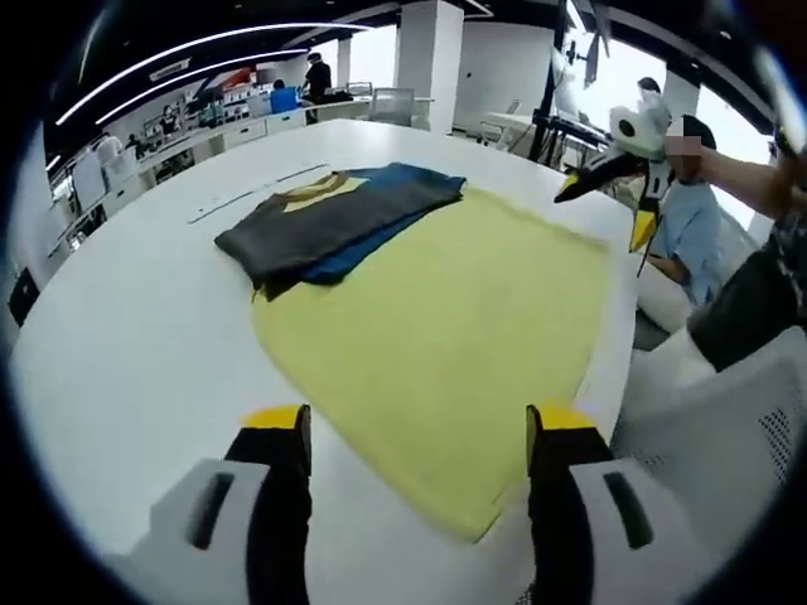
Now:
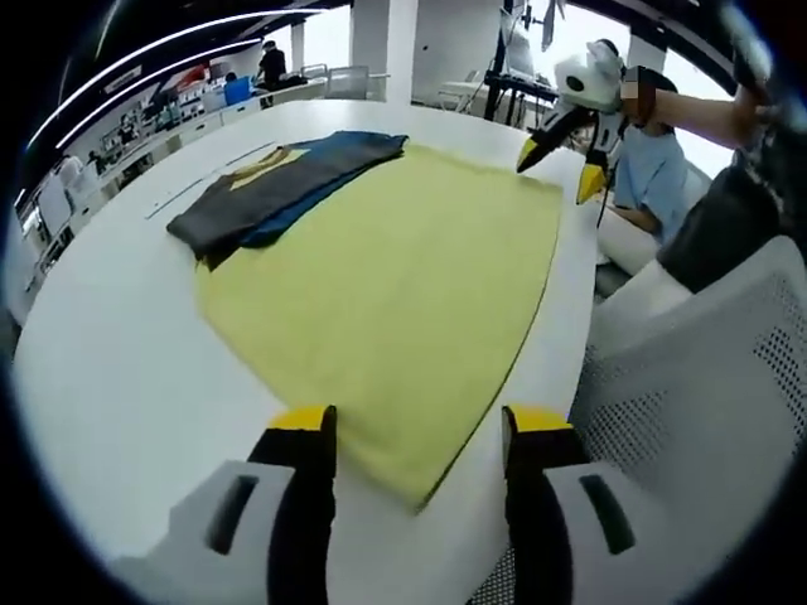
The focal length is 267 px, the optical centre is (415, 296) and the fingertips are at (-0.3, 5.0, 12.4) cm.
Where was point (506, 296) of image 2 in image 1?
[559, 359]
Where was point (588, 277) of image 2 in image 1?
[627, 337]
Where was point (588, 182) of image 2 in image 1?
[642, 229]
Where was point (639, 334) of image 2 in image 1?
[667, 400]
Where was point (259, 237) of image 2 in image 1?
[324, 275]
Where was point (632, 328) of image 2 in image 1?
[661, 393]
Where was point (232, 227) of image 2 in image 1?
[292, 257]
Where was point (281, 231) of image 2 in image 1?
[346, 271]
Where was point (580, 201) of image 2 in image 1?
[633, 248]
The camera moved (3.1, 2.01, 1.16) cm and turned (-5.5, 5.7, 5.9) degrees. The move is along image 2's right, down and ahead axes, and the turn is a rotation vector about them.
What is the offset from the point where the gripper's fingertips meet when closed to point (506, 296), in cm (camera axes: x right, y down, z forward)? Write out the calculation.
Same point in image 1: (559, 359)
Lens distortion: too large to triangulate
Depth by eye ≈ 18.0 cm
Right of the camera ≈ 6.4 cm
Down from the camera ≈ 0.0 cm
Offset = (right, down, depth) − fingertips = (6.4, 0.0, 18.0) − (-0.3, 5.0, 12.4) = (6.7, -5.0, 5.6) cm
If I closed now, would that point be between the fingertips? no
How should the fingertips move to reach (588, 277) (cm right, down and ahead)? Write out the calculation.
Same point in image 1: (627, 337)
Lens distortion: too large to triangulate
Depth by eye ≈ 20.4 cm
Right of the camera ≈ 15.6 cm
Down from the camera ≈ -1.6 cm
Offset = (right, down, depth) − fingertips = (15.6, -1.6, 20.4) − (-0.3, 5.0, 12.4) = (15.9, -6.6, 8.0) cm
If I closed now, would that point be between the fingertips? no
